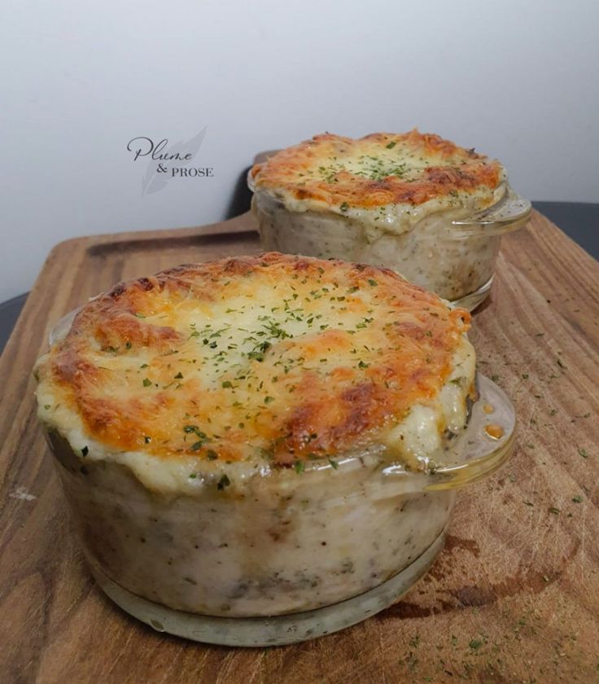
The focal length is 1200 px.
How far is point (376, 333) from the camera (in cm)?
31.7
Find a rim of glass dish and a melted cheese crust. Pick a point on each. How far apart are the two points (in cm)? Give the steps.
Rim of glass dish: at (456, 457), depth ≈ 29.3 cm
Melted cheese crust: at (260, 363), depth ≈ 30.7 cm
Offset in the image plane ≈ 5.3 cm
Depth offset = 30.7 − 29.3 = 1.4 cm
Straight-line distance = √(offset in the image plane² + depth offset²) = √(5.3² + 1.4²) = 5.5 cm
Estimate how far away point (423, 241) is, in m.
0.436
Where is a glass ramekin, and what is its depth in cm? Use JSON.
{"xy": [277, 534], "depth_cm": 28.1}
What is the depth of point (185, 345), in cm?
32.0
